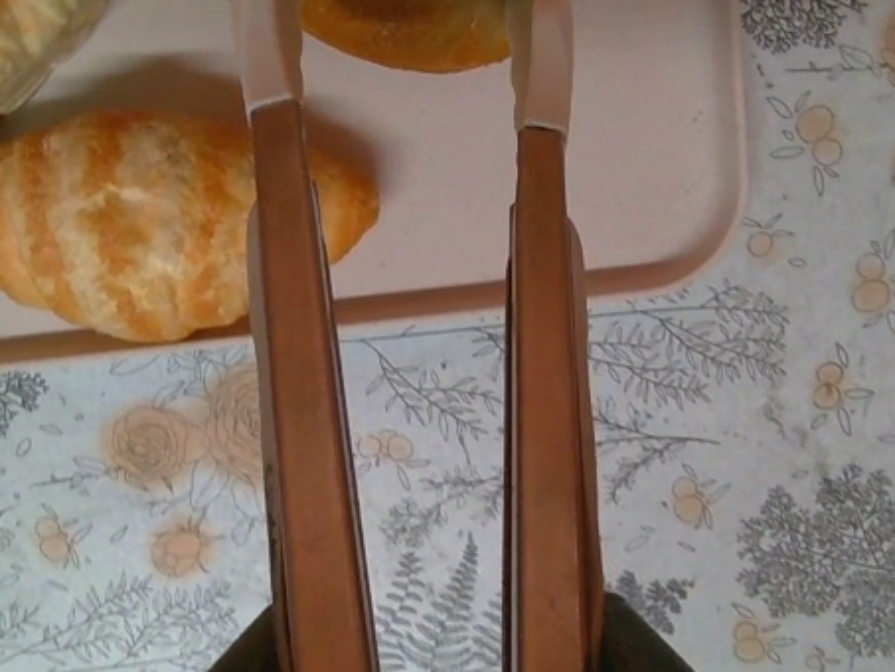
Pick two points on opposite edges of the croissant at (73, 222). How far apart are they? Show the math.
Physical size ~ 5.8 cm
Edge pixels: (68, 321), (80, 118)
Apparent size = sqrt((80 - 68)**2 + (321 - 118)**2) = 203 px
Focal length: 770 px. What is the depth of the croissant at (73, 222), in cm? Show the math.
Distance from the camera = focal length * physical size / apparent size = 770 * 5.8 / 203 = 22.0 cm
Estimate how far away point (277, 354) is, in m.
0.085
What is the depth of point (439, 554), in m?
0.274
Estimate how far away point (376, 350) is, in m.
0.263
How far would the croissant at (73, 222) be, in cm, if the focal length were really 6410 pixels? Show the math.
Distance from the camera = focal length * physical size / apparent size = 6410 * 5.8 / 203 = 183.1 cm
